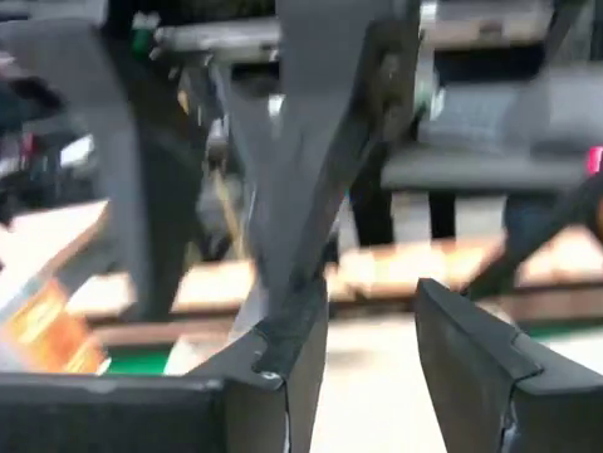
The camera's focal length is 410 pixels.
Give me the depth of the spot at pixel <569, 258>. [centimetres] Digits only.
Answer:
41.4
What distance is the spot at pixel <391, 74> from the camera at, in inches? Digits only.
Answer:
4.3
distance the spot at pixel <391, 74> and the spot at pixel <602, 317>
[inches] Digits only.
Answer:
15.8
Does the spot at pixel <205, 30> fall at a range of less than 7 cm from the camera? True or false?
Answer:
False.
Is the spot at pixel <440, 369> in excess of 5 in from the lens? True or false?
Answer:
False.
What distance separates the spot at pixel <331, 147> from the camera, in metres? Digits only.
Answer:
0.102
